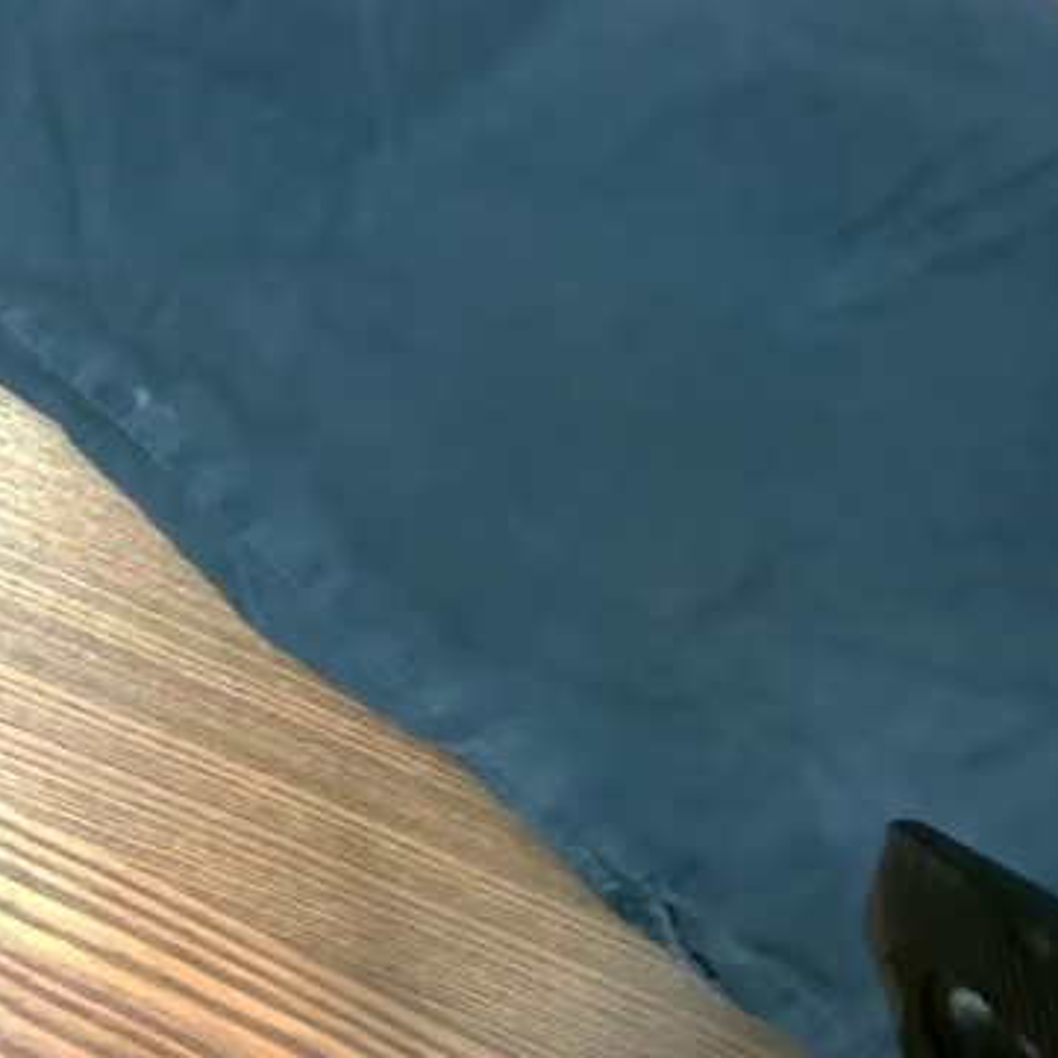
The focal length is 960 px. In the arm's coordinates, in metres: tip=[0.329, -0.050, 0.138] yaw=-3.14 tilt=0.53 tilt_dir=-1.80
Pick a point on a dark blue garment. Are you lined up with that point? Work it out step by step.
Dark blue garment: pixel (703, 365)
Where the gripper would land: (334, 694)
Offset right in the image ≈ 0.093 m
Offset up in the image ≈ 0.086 m
Image right, in the arm's axes = (cos(yaw), sin(yaw)) = (cos(-3.14), sin(-3.14)) = (-1.000, -0.002)
Image up, in the arm's axes = (-sin(yaw), cos(yaw)) = (0.002, -1.000)
Move = offset right × image right + offset up × image up = 0.093 × (-1.000, -0.002) + 0.086 × (0.002, -1.000) = (-0.093, -0.086) m
Goal = tip + move = (0.329, -0.050) + (-0.093, -0.086) = (0.236, -0.136) m
Distance to move = √((-0.093)² + (-0.086)²) = 0.127 m
Lined up (within 0.02 m)? 0.127 ≥ 0.02, so no
